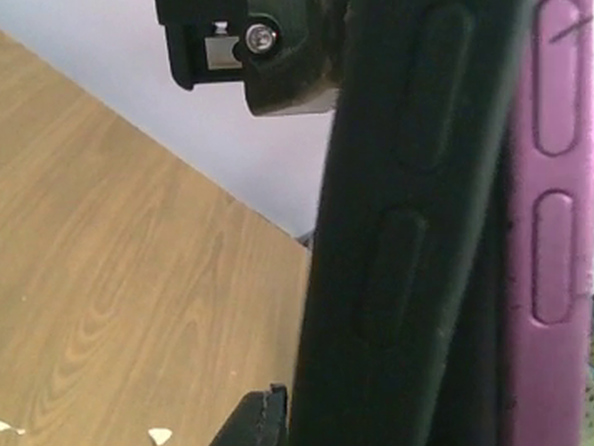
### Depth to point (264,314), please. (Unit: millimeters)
630 millimeters

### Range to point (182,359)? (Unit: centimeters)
52.0 centimeters

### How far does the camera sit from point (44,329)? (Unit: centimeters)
45.3 centimeters

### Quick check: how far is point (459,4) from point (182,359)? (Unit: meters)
0.501 meters

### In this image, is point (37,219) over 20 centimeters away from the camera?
Yep

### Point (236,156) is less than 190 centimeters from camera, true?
Yep

